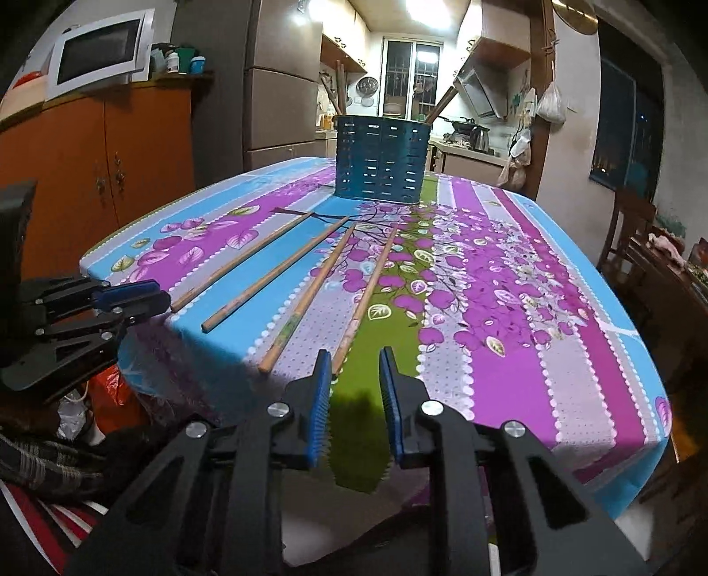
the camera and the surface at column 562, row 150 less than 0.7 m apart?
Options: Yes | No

No

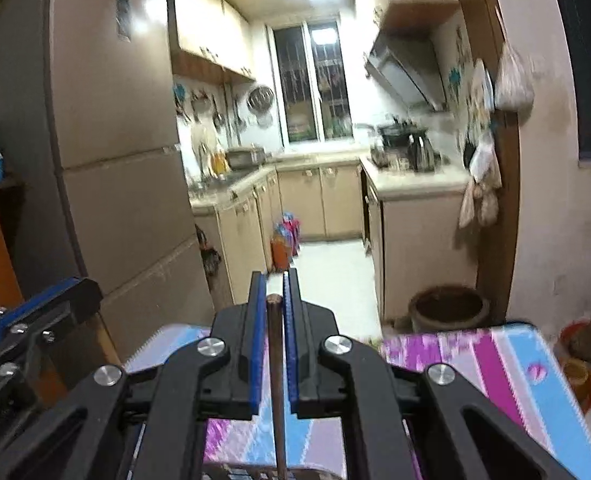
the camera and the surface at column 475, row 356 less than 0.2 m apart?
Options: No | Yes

No

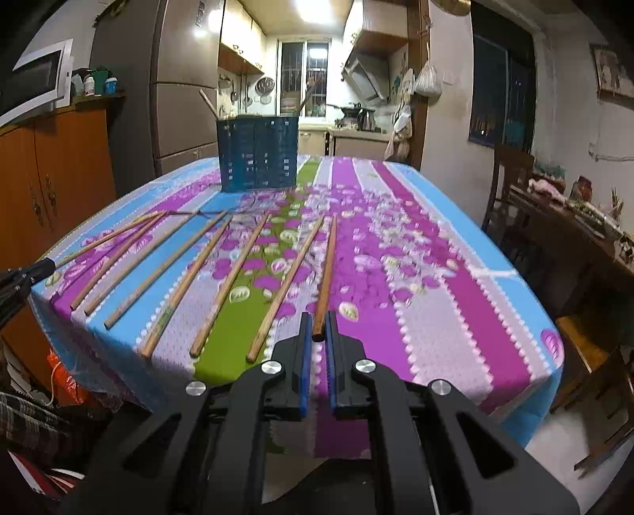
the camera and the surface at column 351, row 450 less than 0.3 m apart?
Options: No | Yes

Yes

